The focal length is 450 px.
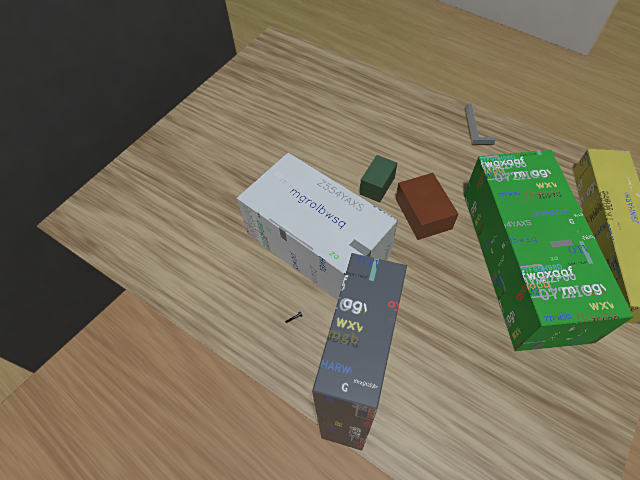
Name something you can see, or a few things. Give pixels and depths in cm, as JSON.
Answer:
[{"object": "box", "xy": [541, 253], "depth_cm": 39.6}, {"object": "block", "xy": [426, 206], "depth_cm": 47.2}]

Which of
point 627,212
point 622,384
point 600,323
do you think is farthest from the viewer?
point 627,212

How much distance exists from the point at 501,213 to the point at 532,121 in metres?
1.366

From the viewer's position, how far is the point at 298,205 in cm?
43.1

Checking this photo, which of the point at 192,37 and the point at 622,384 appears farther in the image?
the point at 192,37

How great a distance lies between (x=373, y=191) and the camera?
50.2cm

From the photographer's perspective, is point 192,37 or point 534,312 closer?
point 534,312

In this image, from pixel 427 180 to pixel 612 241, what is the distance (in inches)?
7.38

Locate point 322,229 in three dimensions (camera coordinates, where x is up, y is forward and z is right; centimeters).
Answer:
(1.0, 41.6, 0.2)

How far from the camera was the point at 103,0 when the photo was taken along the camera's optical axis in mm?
582

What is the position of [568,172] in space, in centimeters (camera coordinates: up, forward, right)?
(8.0, 52.7, 29.3)

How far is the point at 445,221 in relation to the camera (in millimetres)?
470

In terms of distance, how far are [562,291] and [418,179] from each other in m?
0.186

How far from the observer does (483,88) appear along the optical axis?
1.689 metres

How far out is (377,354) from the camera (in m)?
0.248

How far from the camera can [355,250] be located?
1.320ft

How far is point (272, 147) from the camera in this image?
0.564 metres

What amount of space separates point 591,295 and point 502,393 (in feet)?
0.372
